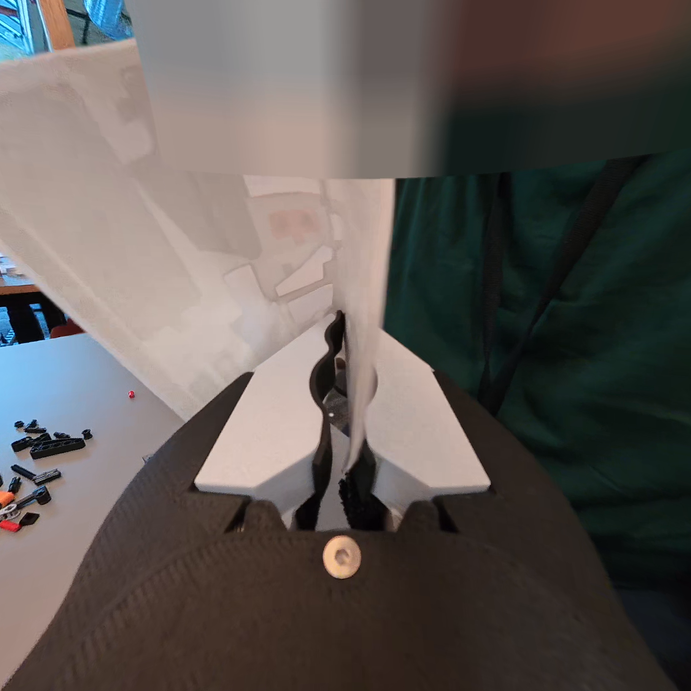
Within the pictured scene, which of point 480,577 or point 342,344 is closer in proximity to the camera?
point 480,577

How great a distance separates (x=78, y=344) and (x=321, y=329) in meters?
0.596

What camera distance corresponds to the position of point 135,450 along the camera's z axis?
0.299 meters

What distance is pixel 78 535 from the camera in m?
0.220

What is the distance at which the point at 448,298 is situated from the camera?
28.9 cm

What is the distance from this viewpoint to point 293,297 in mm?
139

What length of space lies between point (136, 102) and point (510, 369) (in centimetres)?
26.2

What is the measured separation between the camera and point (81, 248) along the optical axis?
0.110 m

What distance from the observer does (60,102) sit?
9.7cm

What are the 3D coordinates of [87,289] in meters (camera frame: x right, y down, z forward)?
(-0.095, -0.021, 0.113)

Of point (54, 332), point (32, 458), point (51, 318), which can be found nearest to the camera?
point (32, 458)

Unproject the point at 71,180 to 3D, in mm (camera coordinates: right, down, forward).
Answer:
(-94, -57, 105)

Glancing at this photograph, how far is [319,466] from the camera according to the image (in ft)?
0.232

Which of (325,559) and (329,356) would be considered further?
(329,356)

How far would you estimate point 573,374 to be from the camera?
21.3cm

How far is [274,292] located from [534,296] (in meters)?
0.199

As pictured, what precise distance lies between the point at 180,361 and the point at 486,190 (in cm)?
25.7
